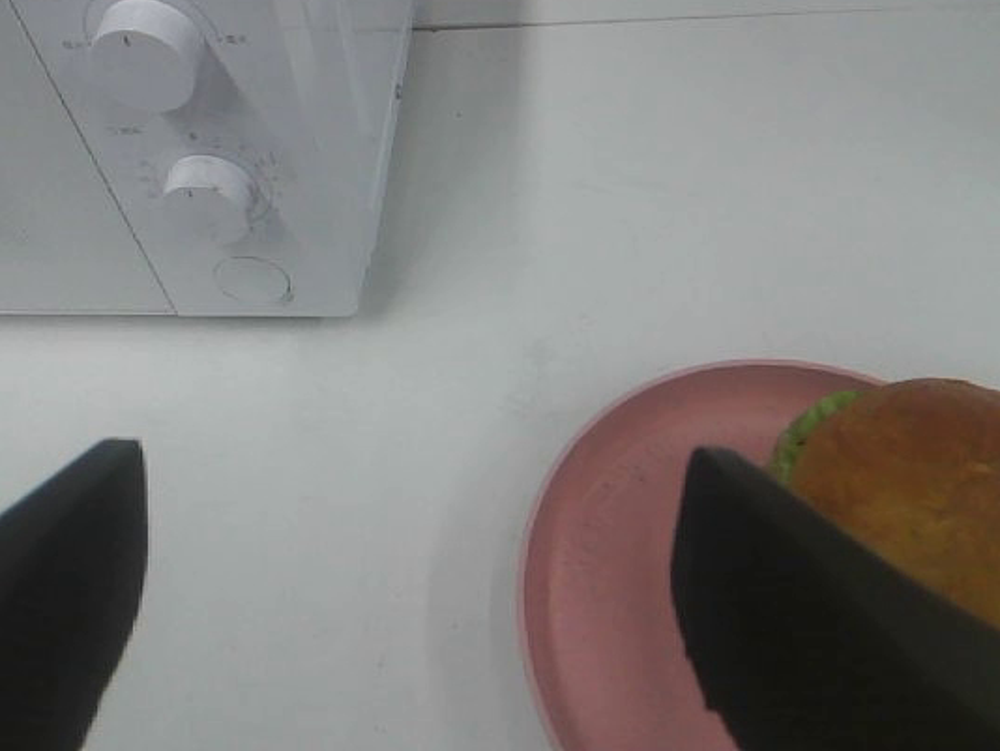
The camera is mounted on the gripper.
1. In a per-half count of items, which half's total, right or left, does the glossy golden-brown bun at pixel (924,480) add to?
Right.
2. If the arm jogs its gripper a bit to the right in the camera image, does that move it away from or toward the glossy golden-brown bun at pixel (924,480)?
Toward.
